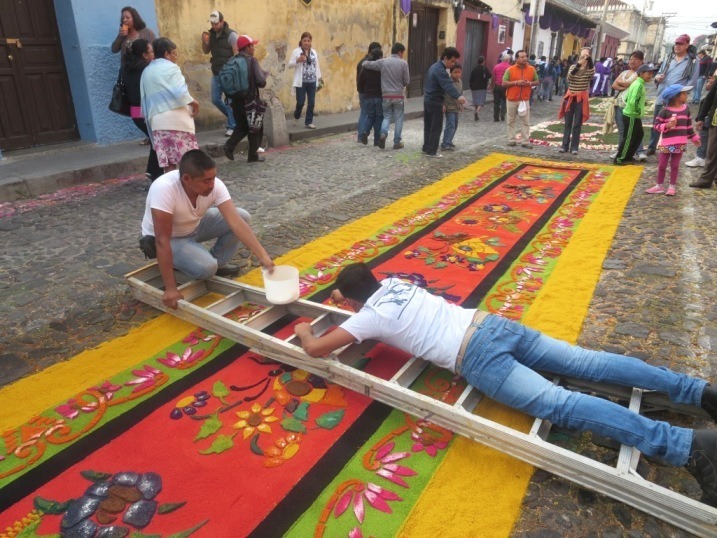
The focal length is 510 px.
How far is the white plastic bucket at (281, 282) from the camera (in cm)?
312.3
